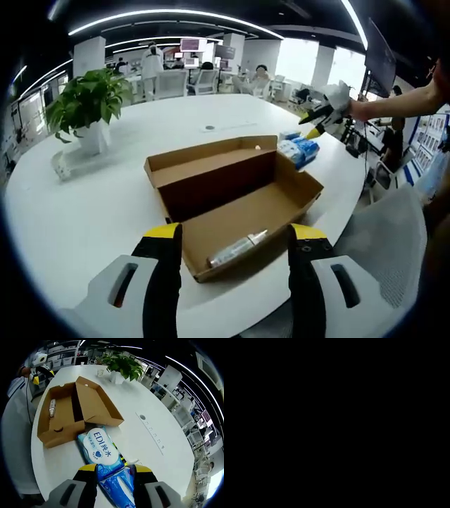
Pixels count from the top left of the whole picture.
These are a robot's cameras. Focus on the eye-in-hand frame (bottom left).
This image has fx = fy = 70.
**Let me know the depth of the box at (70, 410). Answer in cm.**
28.8

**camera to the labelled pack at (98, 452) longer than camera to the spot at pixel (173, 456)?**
no

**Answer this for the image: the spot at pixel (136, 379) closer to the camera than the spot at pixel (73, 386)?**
no

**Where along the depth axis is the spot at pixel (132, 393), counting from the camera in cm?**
57.2

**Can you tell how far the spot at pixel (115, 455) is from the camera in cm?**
18.2

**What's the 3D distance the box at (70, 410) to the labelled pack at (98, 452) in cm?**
25.1

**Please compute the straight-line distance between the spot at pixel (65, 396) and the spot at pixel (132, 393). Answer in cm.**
51.7

